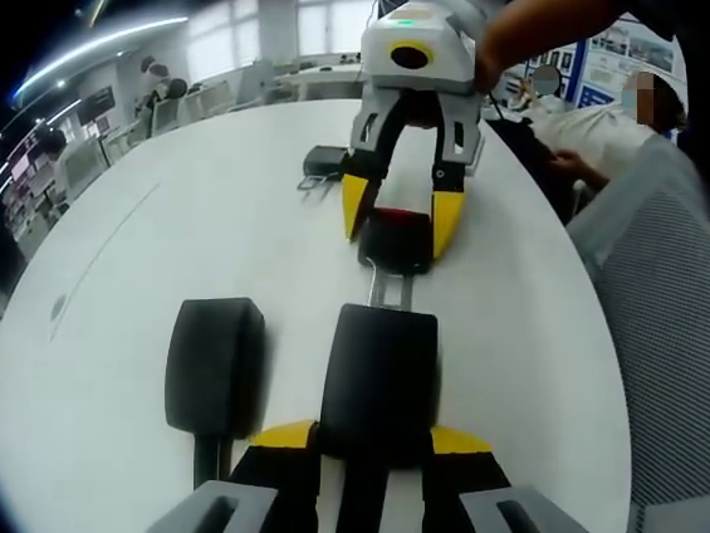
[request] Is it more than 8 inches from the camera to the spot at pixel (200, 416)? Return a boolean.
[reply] False
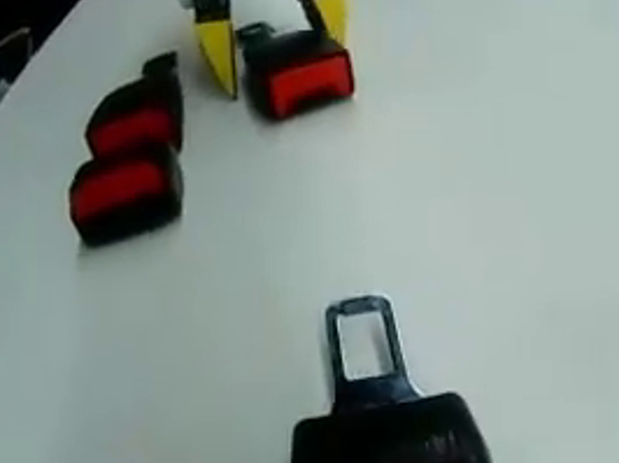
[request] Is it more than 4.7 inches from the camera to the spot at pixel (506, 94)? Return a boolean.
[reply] True
